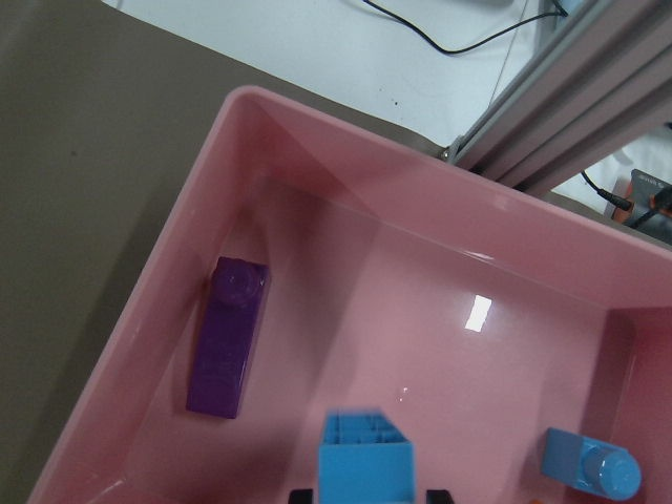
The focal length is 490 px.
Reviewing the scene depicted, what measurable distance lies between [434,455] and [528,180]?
0.19 meters

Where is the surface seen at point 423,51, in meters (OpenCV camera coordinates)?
(0.093, -0.216, 0.519)

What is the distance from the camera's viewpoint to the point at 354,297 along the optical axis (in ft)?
1.12

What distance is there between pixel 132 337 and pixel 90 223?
0.433 ft

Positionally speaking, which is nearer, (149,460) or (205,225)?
(205,225)

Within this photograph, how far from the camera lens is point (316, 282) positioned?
341mm

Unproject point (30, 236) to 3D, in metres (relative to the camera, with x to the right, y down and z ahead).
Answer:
(-0.205, -0.012, 0.327)

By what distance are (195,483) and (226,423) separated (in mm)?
40

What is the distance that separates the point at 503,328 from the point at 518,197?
0.12 m

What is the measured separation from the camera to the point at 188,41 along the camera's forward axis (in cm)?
36.9

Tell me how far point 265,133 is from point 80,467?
20.3cm

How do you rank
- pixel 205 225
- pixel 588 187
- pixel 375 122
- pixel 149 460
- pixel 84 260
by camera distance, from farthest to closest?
pixel 588 187 > pixel 375 122 > pixel 84 260 > pixel 149 460 > pixel 205 225

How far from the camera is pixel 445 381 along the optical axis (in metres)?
0.34

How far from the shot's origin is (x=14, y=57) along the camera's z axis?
0.35 m

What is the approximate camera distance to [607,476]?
0.28 m

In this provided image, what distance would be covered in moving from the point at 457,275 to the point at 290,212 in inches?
5.07

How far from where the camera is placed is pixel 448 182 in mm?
273

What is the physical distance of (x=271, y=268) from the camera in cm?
33.9

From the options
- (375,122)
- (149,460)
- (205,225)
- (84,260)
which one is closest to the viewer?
(205,225)

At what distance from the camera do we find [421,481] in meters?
0.32

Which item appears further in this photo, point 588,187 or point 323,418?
point 588,187

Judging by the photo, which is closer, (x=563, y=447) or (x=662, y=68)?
(x=662, y=68)

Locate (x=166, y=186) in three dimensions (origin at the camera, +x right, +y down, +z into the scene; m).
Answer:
(-0.120, -0.048, 0.344)
